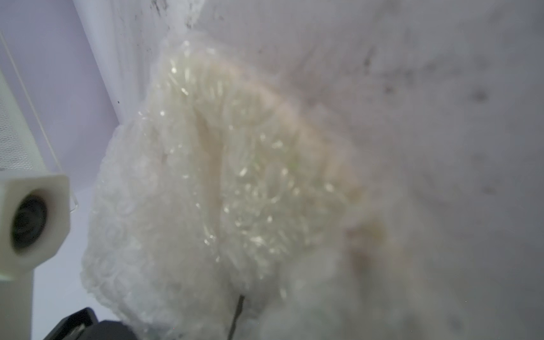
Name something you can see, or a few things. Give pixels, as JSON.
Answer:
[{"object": "cream plate", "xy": [268, 154]}]

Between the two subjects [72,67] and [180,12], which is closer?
[180,12]

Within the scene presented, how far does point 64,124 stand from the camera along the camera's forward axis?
407 mm

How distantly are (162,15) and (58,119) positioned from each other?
18.89 inches

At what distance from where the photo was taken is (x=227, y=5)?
7.0 cm

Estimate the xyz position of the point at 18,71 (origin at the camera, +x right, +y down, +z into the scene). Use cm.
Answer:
(-46.9, -16.8, 36.0)

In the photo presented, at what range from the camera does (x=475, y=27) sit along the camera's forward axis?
3.7 cm

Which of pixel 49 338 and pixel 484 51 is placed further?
pixel 49 338

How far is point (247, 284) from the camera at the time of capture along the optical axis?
0.288 feet

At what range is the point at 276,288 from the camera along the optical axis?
0.259 feet

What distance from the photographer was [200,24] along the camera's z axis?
0.08m

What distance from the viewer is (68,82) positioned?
408 millimetres

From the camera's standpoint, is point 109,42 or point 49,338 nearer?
point 49,338

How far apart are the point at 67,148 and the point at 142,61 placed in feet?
1.41

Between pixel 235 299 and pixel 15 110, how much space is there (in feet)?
1.65

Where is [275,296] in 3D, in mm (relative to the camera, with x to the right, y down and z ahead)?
(1, 43, 78)

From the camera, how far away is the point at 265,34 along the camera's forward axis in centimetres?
6.5

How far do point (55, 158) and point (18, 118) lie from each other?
0.09 metres
